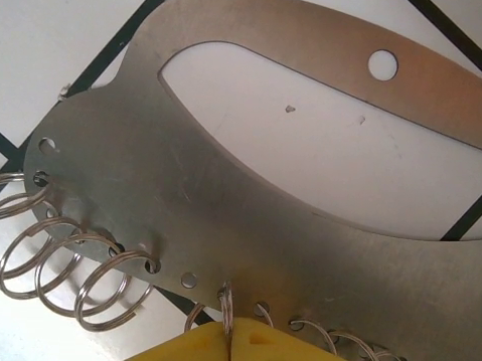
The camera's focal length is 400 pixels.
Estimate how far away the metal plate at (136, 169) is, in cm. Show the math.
Real size ~ 7.7 cm
Opposite edges: (266, 301), (375, 26)
Apparent size = sqrt((375 - 266)**2 + (301 - 26)**2) = 296 px
Distance from the camera = focal length * real size / apparent size = 400 * 7.7 / 296 = 10.4 cm
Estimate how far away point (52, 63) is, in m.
0.102
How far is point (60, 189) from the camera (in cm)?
10.4
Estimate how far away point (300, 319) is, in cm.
10.4
